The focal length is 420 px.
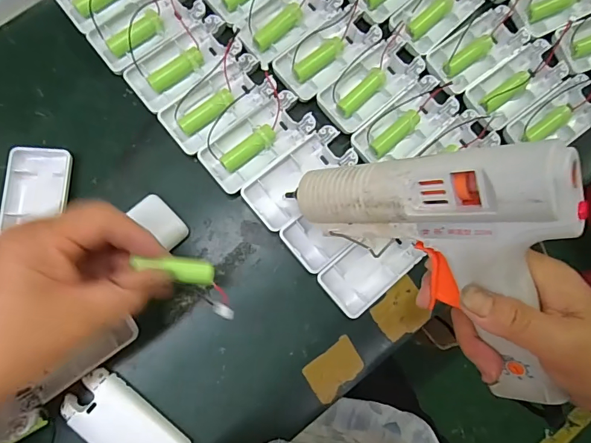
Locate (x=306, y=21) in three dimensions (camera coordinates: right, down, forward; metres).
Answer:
(0.010, -0.175, 0.370)

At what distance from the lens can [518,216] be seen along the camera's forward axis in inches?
8.07

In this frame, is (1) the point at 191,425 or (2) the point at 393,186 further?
(1) the point at 191,425

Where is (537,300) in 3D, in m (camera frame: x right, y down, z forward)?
(0.139, 0.045, 0.240)

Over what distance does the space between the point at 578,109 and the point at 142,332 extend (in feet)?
1.356

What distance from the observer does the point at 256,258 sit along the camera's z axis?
0.342 m

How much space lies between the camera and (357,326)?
33.6 cm

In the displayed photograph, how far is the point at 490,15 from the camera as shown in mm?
370

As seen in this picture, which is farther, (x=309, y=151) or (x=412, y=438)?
(x=412, y=438)

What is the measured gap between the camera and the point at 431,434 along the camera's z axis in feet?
1.351

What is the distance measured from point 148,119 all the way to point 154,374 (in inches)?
8.07

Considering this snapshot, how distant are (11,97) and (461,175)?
1.161 feet

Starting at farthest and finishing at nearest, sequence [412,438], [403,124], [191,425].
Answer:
[412,438], [403,124], [191,425]

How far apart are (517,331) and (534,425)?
1.022 meters

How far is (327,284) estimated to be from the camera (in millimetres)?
335

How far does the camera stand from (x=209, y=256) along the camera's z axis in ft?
1.112

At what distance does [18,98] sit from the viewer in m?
0.349

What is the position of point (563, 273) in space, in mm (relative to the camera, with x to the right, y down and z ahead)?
(152, 30, 238)

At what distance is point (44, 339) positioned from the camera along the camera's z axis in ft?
0.691

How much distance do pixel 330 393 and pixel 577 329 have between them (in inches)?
7.07

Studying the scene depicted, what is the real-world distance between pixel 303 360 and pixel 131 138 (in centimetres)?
22.8

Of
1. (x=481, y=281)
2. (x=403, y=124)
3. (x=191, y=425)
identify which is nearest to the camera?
(x=481, y=281)

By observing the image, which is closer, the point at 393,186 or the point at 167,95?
the point at 393,186
